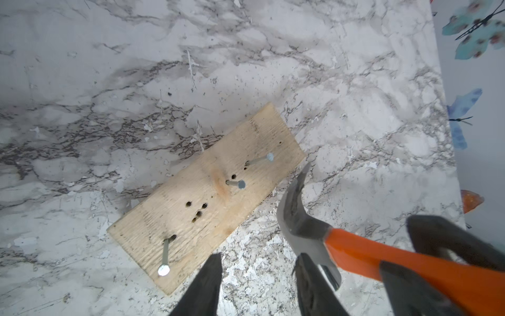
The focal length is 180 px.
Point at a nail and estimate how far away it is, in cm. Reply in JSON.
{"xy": [269, 157], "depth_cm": 19.0}
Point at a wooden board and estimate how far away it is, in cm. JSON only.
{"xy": [162, 217], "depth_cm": 16.5}
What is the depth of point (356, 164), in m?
0.31
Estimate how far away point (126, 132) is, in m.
0.19
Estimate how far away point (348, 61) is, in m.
0.32
